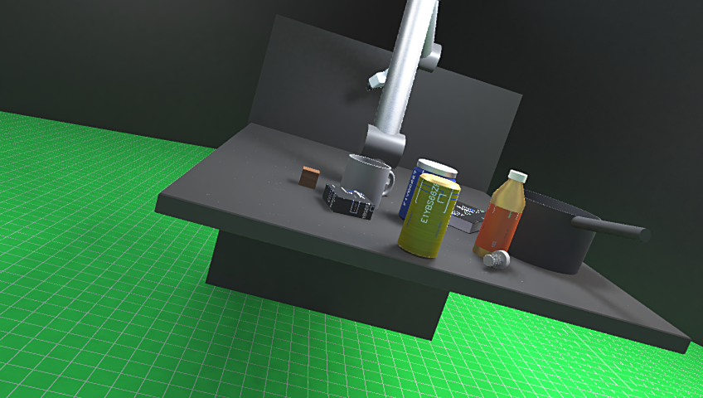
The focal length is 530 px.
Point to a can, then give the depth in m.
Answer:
(428, 215), 0.799 m

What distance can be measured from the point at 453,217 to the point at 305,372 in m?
0.71

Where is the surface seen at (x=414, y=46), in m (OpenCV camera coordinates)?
(0.144, -0.348, 1.203)

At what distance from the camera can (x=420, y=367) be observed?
1781 millimetres

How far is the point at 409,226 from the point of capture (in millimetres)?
817

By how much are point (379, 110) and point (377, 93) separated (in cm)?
59.5

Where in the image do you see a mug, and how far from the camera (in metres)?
(367, 177), 1.023 metres

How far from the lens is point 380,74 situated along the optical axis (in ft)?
5.31

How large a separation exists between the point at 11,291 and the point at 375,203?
111.8 cm

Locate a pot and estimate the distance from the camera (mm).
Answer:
(561,234), 985 mm

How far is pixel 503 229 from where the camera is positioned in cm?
92.5

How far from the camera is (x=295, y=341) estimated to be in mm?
1697

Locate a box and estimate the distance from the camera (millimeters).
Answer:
(348, 201), 931 millimeters

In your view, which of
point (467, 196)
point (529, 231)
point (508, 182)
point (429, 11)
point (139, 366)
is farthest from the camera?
point (467, 196)

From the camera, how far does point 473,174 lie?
6.140ft

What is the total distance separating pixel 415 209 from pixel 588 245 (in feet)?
1.39

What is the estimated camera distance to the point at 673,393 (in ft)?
7.37

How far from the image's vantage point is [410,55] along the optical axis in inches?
47.27

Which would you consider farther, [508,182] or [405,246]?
[508,182]

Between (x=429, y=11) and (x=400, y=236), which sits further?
(x=429, y=11)

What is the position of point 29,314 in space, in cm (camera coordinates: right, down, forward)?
(-85.5, 30.7, 140.3)
